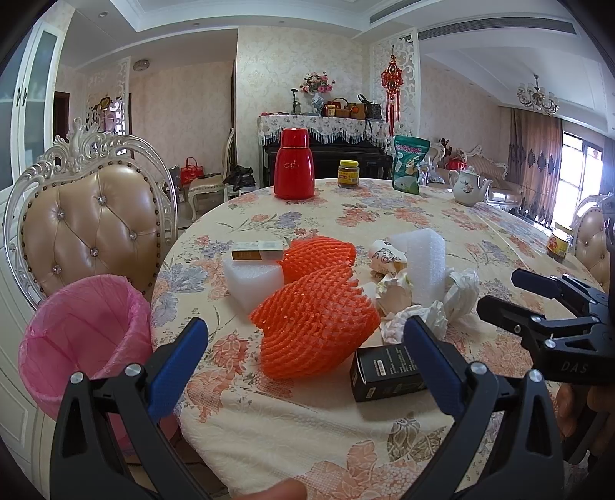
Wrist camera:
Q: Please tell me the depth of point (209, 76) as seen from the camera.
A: approx. 9.4 ft
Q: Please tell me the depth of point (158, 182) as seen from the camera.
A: approx. 1.7 ft
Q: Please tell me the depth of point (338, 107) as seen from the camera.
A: approx. 8.3 ft
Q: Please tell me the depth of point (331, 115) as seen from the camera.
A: approx. 7.9 ft
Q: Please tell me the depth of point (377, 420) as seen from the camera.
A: approx. 0.5 ft
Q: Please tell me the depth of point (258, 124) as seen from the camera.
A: approx. 7.6 ft
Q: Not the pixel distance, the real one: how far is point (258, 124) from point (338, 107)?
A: approx. 3.4 ft
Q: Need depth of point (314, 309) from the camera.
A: approx. 0.7 ft
